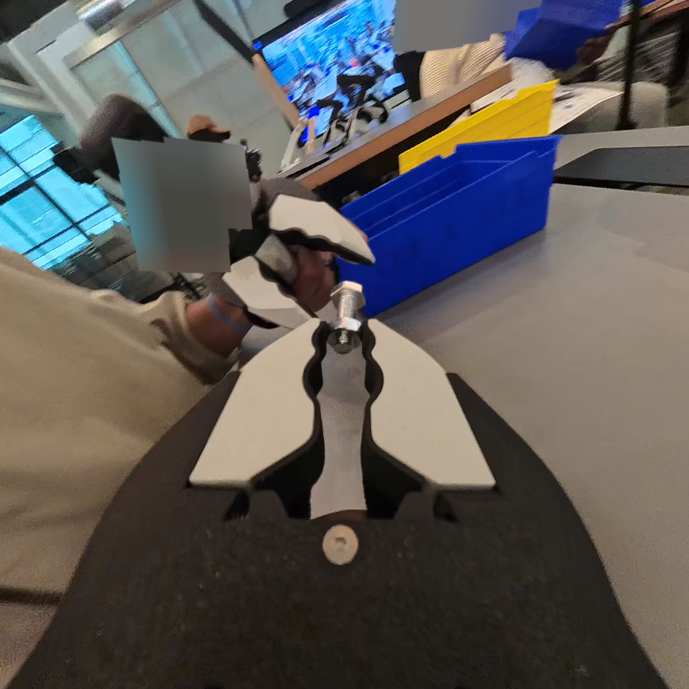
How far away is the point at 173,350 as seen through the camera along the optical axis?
1.292 feet

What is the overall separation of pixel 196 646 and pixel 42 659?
2.3 cm

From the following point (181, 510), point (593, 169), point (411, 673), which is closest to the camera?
point (411, 673)

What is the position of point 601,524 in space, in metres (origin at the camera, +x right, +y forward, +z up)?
(0.137, 0.155, -0.097)

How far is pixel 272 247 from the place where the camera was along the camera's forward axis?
0.744ft

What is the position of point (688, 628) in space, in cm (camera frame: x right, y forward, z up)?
(14.4, 12.1, -11.9)

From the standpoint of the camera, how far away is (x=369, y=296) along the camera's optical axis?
374mm

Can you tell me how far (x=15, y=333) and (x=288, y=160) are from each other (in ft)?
3.87

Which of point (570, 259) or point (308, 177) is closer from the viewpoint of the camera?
point (570, 259)

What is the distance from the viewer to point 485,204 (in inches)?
13.30

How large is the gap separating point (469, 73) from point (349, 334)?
1.62 meters

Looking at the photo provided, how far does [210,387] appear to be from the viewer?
415mm

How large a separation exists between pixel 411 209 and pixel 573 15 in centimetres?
115.5

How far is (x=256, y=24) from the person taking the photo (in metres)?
3.51

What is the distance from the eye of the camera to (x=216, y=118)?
12.448ft

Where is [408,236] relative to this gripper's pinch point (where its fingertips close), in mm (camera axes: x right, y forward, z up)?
(75, 194, 116)

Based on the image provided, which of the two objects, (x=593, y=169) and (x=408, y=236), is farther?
(x=593, y=169)

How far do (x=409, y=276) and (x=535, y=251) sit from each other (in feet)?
0.50

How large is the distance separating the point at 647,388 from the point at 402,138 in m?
0.71

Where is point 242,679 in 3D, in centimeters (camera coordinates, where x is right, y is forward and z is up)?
(-1.3, 3.6, -4.2)

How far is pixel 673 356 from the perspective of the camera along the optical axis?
0.20 meters

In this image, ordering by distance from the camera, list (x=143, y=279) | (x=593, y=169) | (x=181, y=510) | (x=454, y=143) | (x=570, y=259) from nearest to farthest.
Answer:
(x=181, y=510), (x=570, y=259), (x=593, y=169), (x=454, y=143), (x=143, y=279)

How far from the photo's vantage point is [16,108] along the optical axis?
9.762ft

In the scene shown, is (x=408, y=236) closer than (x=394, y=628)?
No

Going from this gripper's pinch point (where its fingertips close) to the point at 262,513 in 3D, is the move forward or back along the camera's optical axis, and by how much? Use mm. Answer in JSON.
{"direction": "back", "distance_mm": 87}

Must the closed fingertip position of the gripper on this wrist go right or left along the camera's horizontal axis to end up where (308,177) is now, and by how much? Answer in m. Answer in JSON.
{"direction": "left", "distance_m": 0.086}

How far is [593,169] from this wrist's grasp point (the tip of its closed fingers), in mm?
551
